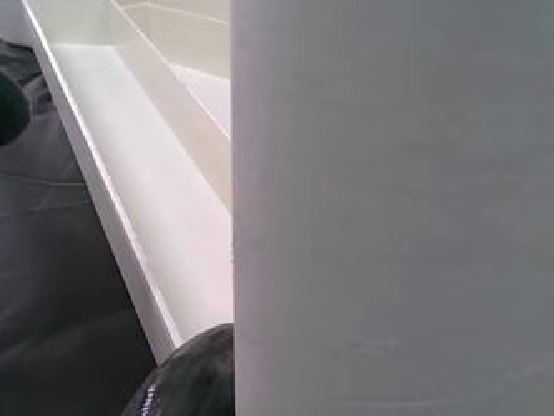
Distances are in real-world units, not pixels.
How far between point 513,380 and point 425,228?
0.049ft

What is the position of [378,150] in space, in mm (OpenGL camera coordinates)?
(8, 4, -51)

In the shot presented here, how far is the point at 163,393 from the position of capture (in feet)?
0.220

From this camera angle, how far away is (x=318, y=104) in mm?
53

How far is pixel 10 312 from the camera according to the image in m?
0.240

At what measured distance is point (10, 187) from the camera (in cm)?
31.6

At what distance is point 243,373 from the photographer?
63mm

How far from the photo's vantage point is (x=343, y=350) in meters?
0.054

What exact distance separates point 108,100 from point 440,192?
0.315 m

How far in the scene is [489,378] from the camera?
5.2 cm

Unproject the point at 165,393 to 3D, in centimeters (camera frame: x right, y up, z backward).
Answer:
(-1.1, -1.9, -6.7)

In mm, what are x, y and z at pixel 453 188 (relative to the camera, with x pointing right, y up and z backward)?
(13, 1, -49)

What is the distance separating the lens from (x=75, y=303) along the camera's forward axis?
0.797 ft

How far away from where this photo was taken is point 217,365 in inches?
2.77
